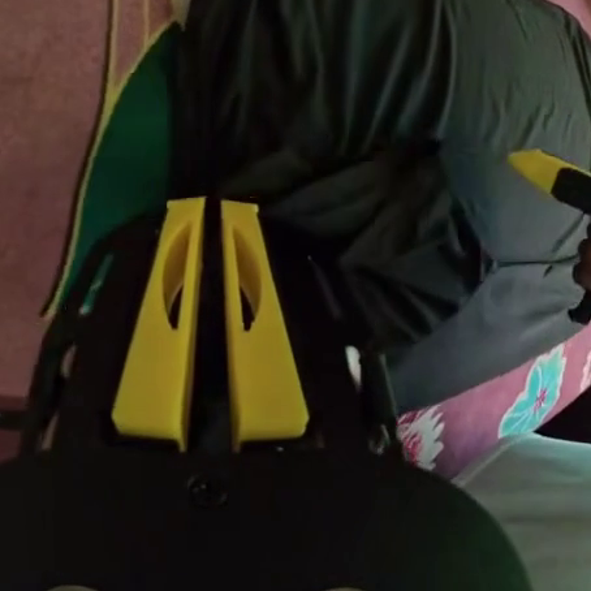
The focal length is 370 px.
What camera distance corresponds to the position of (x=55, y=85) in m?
0.13

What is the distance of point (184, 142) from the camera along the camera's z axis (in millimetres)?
162

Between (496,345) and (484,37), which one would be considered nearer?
(484,37)

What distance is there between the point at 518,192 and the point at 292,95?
0.758 feet

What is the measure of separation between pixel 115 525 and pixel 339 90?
21.6 cm

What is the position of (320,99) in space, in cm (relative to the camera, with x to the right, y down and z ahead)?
(1.8, -10.7, 18.5)

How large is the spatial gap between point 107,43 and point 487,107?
28.3 cm

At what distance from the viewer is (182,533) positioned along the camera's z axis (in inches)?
1.90

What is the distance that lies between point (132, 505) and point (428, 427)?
0.31 meters

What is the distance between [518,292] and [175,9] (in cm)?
34.8

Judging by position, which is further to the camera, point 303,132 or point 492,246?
point 492,246

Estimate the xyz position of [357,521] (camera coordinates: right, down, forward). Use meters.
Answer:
(0.011, 0.036, 0.054)

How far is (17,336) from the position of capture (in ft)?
0.49

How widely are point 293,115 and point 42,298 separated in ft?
0.53

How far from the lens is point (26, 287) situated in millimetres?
146

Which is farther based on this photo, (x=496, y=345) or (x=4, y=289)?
(x=496, y=345)

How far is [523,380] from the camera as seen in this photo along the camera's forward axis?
0.39m

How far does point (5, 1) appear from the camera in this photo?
10.1cm

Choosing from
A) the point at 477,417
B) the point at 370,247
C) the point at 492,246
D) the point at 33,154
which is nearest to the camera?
the point at 33,154

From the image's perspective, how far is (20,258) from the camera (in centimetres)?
14.1

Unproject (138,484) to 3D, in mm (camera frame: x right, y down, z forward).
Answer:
(-23, 31, 51)

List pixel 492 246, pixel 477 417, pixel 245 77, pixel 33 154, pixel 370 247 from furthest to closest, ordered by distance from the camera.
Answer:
pixel 477 417 → pixel 492 246 → pixel 370 247 → pixel 245 77 → pixel 33 154

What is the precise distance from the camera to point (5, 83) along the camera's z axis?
0.379 feet
